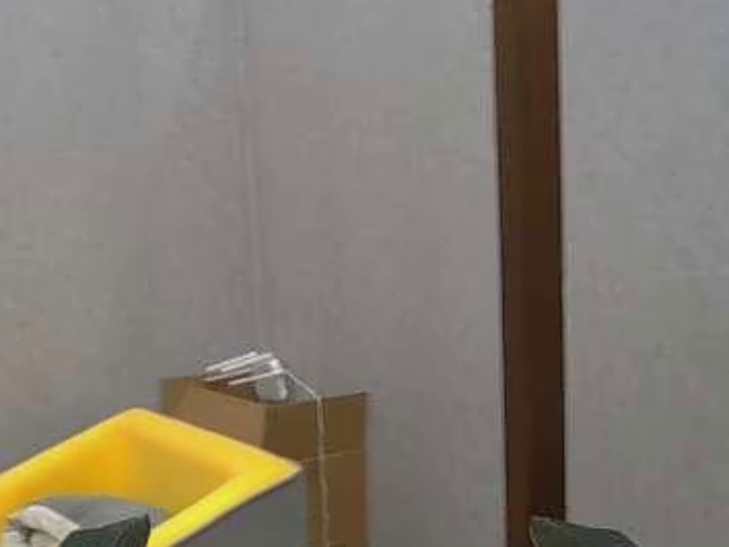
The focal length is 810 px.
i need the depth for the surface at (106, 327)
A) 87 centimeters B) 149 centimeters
B
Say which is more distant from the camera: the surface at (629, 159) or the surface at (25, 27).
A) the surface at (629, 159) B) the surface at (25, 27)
B
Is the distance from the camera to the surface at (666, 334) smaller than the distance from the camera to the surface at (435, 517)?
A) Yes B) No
A
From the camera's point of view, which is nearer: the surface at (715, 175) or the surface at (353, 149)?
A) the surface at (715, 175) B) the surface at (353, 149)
A
